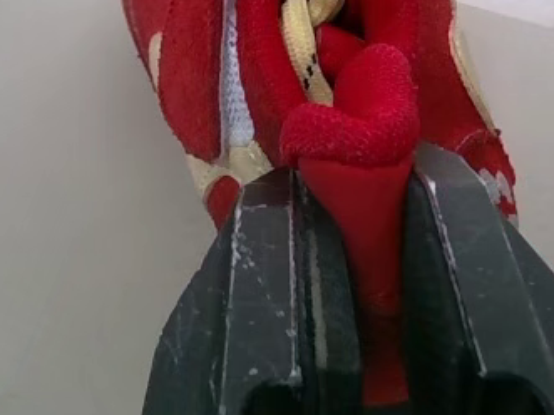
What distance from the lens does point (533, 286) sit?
0.064 m

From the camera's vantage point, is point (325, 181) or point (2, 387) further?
point (2, 387)

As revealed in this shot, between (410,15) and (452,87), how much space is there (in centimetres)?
1.6

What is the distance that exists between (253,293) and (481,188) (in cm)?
2.9

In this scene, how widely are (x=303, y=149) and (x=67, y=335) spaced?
7.5cm

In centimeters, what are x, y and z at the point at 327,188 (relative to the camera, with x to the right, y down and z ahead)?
(0.6, -0.2, 7.5)

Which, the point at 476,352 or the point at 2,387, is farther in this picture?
the point at 2,387

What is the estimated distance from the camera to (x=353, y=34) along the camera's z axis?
0.103m

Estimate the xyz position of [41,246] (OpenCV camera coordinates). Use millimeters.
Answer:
(-50, 8, 143)

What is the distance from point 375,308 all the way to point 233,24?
0.045 meters

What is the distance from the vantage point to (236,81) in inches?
3.80

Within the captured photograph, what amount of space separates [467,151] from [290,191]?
49 millimetres

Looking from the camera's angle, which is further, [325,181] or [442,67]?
[442,67]

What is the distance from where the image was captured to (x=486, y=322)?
0.202ft

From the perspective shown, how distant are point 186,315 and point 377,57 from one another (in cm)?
4.3

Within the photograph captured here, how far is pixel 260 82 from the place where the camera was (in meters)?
0.091

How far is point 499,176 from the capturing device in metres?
0.119

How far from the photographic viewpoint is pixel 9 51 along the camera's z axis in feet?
0.660

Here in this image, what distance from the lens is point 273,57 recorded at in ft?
0.298

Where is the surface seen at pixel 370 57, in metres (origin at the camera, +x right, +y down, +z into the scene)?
(0.013, -0.020, 0.087)

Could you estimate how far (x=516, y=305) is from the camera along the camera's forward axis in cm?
6.3
